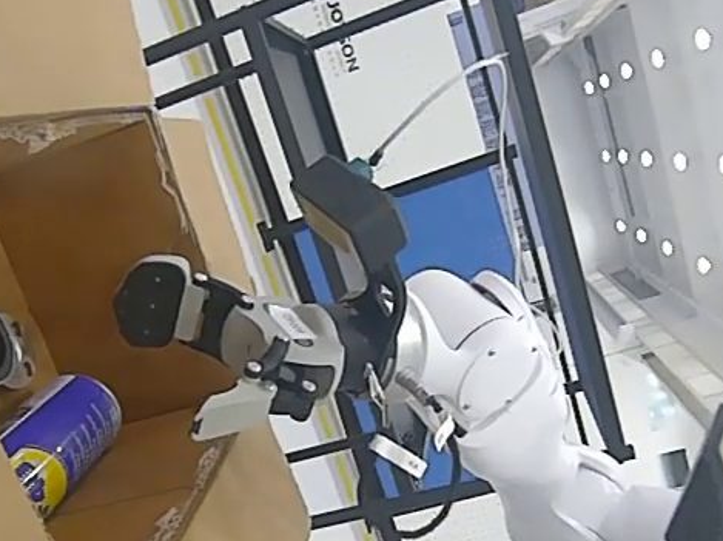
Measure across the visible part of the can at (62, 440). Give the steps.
True size: about 5.8 cm
Edge pixels: (26, 407), (91, 466)
Size in pixels = sqrt((91 - 26)^2 + (466 - 407)^2) = 88 px
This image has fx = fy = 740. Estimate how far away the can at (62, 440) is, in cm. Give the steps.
Depth = focal length * true size / size in pixels = 740 * 5.8 / 88 = 48.8 cm
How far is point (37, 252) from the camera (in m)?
0.565
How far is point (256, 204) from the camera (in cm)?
340.6
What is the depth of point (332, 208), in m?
0.382
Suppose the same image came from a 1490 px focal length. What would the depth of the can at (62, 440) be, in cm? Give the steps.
Depth = focal length * true size / size in pixels = 1490 * 5.8 / 88 = 98.2 cm
